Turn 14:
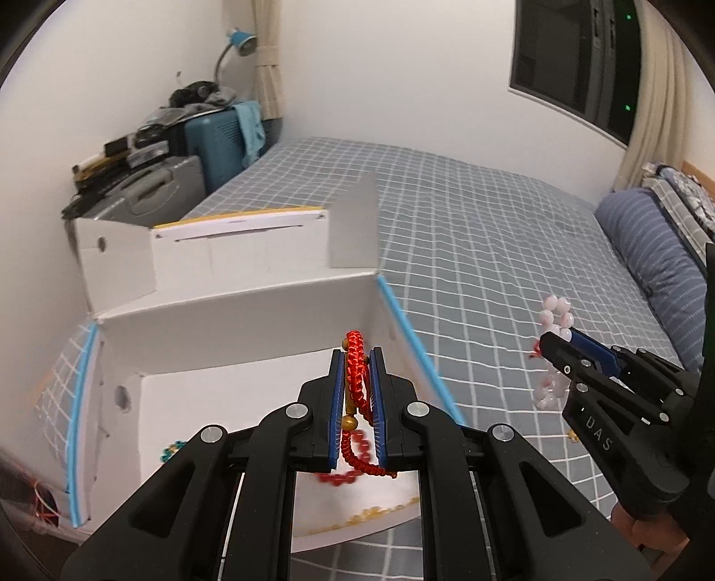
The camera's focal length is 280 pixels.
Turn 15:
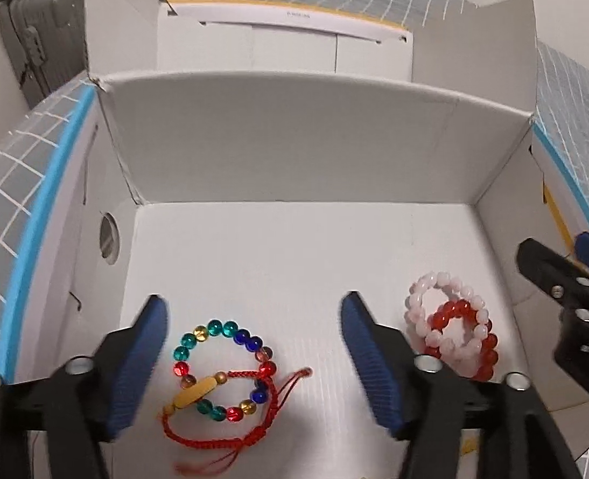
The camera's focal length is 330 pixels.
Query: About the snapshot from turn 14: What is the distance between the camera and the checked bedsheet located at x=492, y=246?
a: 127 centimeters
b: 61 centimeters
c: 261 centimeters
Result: b
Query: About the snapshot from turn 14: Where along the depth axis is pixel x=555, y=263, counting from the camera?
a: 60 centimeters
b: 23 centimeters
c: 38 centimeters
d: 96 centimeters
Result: a
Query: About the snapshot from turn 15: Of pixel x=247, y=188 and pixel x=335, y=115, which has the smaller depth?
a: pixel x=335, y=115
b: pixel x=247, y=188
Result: a
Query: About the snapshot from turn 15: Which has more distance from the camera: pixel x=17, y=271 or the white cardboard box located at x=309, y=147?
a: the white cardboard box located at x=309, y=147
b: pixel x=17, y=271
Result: a
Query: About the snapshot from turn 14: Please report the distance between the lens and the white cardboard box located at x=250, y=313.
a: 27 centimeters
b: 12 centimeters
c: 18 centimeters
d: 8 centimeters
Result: a
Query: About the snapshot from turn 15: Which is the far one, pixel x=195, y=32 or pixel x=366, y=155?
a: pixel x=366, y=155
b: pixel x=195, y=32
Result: b
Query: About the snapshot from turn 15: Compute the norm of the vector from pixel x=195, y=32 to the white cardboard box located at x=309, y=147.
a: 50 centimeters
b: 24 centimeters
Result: b
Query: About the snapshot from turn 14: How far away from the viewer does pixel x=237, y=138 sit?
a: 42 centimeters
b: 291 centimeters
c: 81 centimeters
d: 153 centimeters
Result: c
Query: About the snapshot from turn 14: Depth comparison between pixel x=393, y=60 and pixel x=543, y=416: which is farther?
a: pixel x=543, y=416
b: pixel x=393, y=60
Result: b
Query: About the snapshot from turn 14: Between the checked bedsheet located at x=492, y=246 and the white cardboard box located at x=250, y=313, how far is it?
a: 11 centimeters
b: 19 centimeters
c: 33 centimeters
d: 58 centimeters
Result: d
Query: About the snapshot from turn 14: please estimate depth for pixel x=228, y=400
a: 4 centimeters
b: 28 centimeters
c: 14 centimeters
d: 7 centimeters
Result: b
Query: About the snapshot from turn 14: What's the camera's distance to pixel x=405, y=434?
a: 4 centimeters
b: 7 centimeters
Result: b
